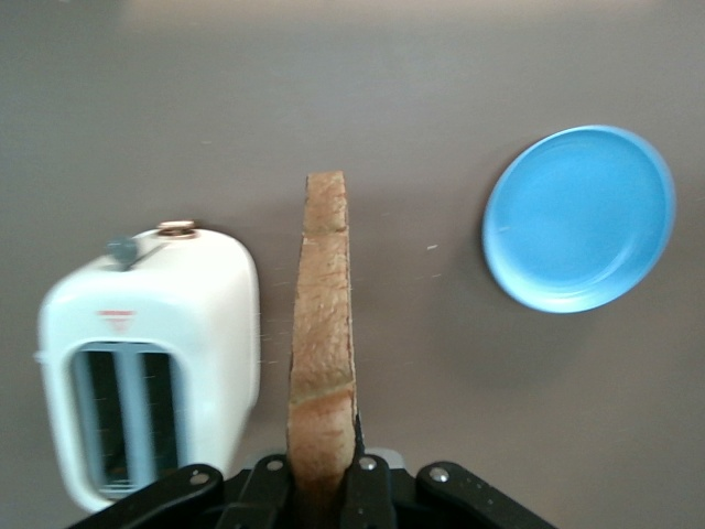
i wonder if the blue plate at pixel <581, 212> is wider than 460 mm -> No.
